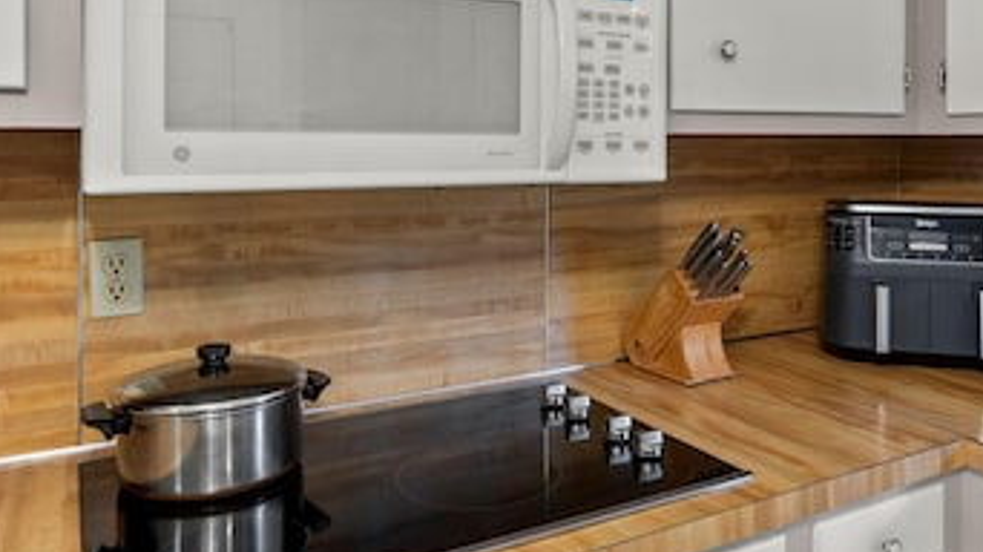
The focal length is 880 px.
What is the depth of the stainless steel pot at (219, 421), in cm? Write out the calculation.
Endpoints: (117, 475), (330, 377)
Actual span ≈ 27.3 cm
Span in pixels = √((330 − 117)² + (475 − 377)²) = 234 px
Distance from the camera = focal length × actual span / span in pixels = 880 × 27.3 / 234 = 102.7 cm
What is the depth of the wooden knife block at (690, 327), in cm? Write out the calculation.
Endpoints: (625, 334), (732, 368)
Actual span ≈ 20.4 cm
Span in pixels = √((732 − 625)² + (368 − 334)²) = 112 px
Distance from the camera = focal length × actual span / span in pixels = 880 × 20.4 / 112 = 160.3 cm
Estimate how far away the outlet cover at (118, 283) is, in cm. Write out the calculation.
Endpoints: (114, 238), (114, 318)
Actual span ≈ 11.4 cm
Span in pixels = 318 − 238 = 80 px
Distance from the camera = focal length × actual span / span in pixels = 880 × 11.4 / 80 = 125.4 cm
